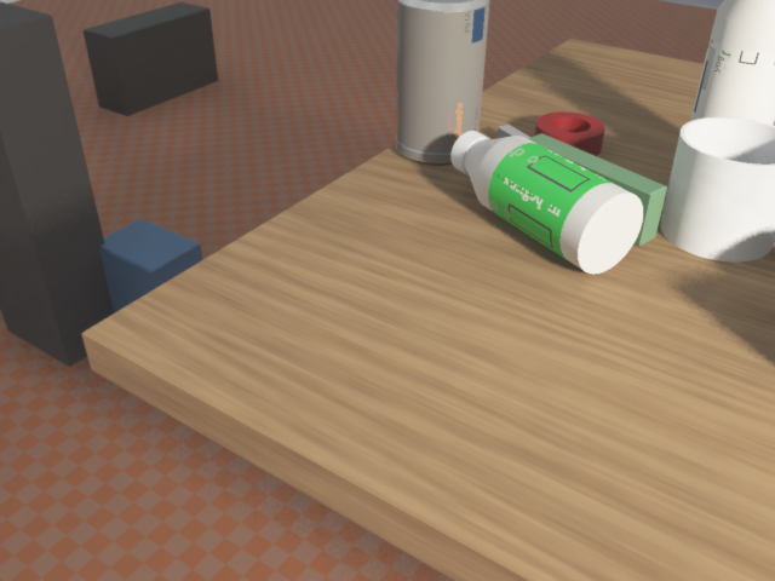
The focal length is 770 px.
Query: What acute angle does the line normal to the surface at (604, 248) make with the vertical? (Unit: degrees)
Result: 90°
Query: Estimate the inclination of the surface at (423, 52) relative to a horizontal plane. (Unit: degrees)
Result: 90°
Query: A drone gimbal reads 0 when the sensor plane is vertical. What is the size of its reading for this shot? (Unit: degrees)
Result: 35°
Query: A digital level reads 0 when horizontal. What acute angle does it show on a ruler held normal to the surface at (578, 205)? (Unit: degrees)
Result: 46°
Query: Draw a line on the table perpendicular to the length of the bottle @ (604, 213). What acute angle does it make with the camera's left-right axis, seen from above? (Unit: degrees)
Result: 33°
